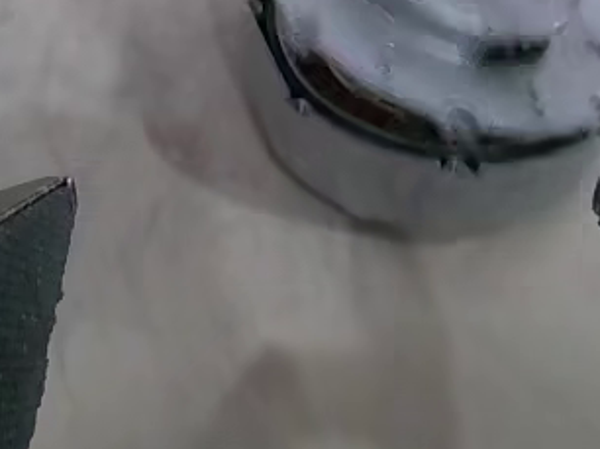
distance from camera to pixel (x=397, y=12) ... 145 millimeters
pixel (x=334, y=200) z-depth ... 173 millimeters
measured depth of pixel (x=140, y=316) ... 155 millimeters
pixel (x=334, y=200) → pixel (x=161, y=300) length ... 44 millimeters
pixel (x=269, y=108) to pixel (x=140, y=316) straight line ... 52 millimeters
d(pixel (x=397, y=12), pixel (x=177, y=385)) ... 81 millimeters
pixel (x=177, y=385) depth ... 148 millimeters
